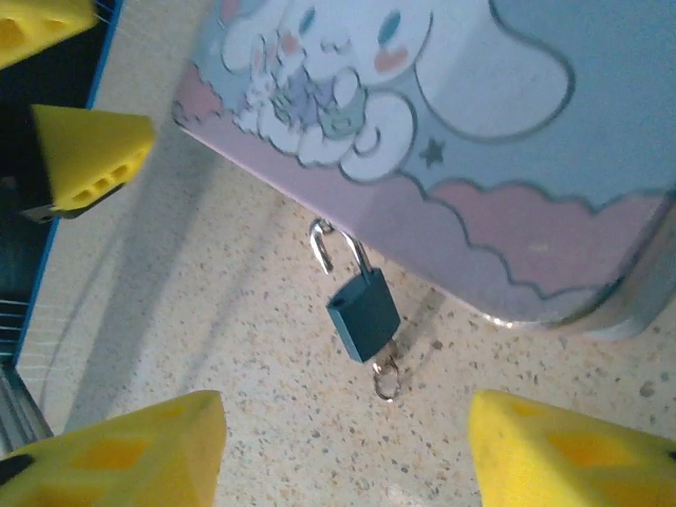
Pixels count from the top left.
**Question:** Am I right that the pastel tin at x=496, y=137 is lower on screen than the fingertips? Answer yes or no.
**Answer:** no

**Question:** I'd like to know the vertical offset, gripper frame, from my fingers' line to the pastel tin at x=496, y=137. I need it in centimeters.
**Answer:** 5.9 cm up

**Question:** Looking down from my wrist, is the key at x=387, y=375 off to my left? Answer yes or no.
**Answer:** no

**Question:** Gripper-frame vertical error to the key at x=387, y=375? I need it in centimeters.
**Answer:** 4.2 cm down

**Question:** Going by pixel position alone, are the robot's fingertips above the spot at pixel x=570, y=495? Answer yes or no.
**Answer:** yes

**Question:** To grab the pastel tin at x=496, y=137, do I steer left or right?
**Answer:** right

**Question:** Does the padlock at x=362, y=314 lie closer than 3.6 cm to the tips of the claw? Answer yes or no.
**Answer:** no

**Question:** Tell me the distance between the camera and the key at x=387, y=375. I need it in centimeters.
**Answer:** 16.3 cm

